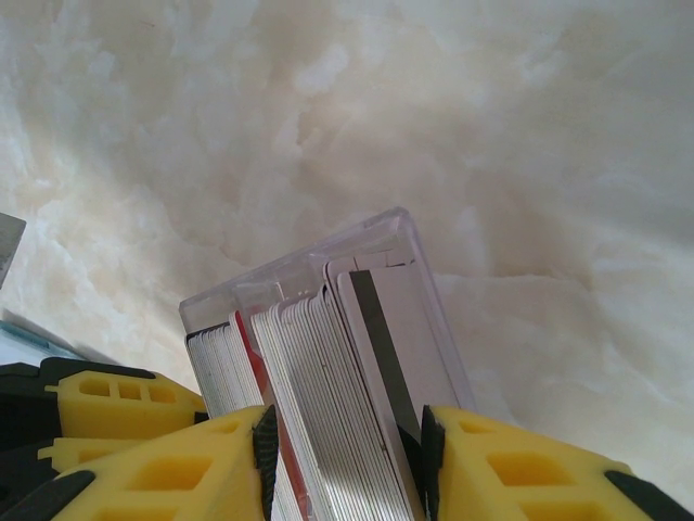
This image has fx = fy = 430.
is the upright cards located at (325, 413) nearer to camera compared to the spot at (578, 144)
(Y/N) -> Y.
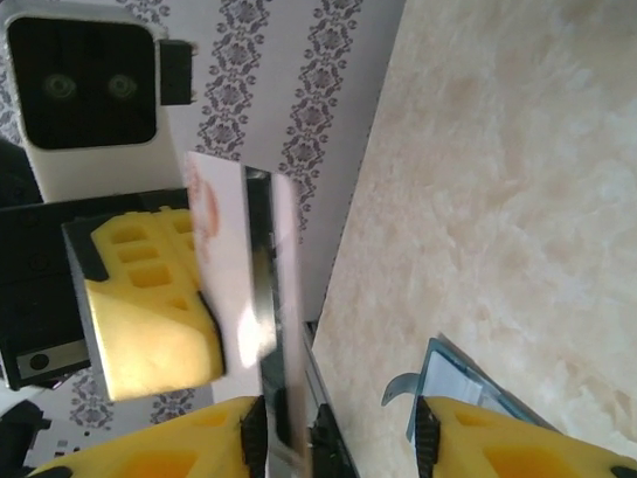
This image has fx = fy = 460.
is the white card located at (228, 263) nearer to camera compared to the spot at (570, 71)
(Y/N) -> Y.
